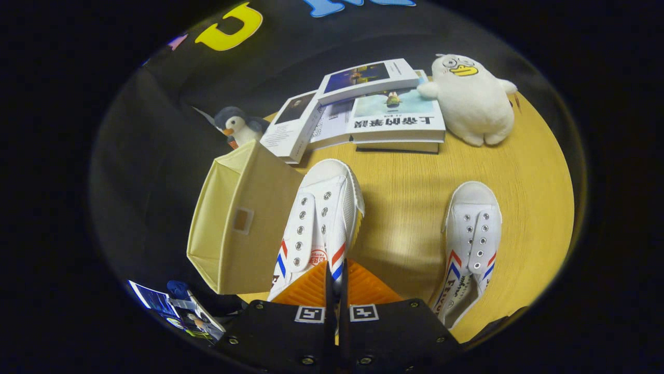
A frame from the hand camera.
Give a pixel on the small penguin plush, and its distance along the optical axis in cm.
<237, 126>, 42.0 centimeters
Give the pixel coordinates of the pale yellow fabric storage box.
<235, 221>
